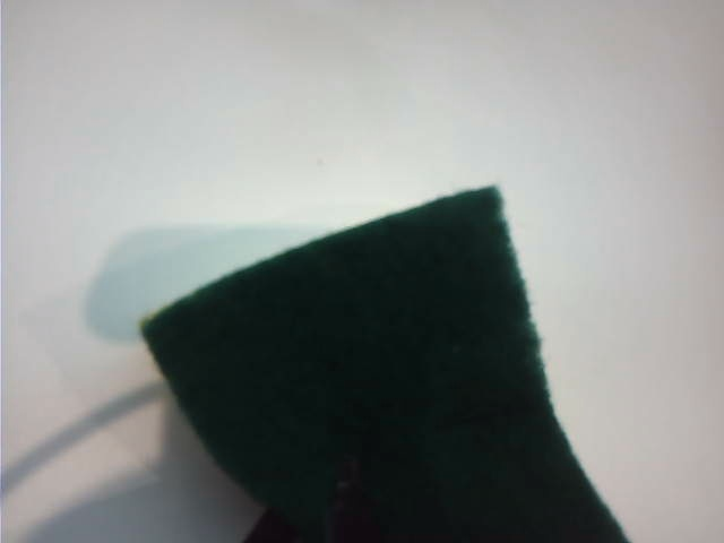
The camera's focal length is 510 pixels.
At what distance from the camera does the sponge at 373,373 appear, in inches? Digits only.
3.2

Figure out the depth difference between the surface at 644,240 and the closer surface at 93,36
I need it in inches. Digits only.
1.2

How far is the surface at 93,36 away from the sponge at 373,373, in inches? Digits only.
4.0

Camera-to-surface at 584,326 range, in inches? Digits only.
5.4

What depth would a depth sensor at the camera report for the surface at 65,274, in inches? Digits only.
4.2

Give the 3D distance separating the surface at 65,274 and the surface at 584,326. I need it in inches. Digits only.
4.9

